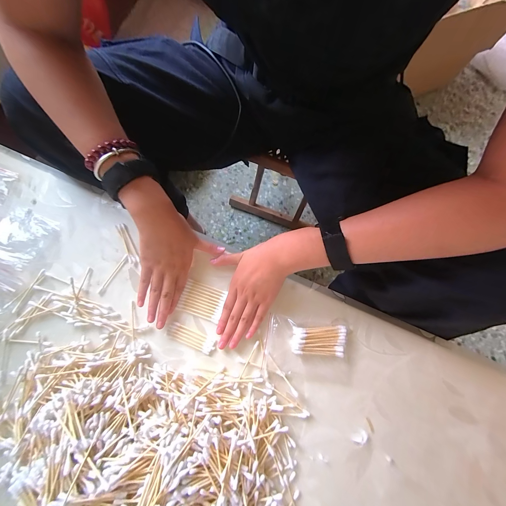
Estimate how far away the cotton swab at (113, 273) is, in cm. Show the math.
Edges: (128, 256), (98, 294)
Real span ~ 7.4 cm
Span in pixels = sqrt((128 - 98)**2 + (294 - 256)**2) = 48 px
Focal length ~ 230 px
Depth = focal length * real span / span in pixels = 230 * 7.4 / 48 = 35.5 cm
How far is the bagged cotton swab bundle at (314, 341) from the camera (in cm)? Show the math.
Edges: (291, 337), (346, 341)
Real span ~ 7.8 cm
Span in pixels = sqrt((346 - 291)**2 + (341 - 337)**2) = 55 px
Depth = focal length * real span / span in pixels = 230 * 7.8 / 55 = 32.6 cm
